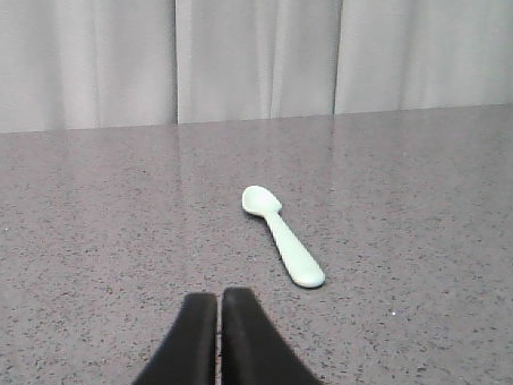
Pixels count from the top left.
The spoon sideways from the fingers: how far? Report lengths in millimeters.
43 right

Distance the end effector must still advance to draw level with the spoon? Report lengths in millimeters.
335

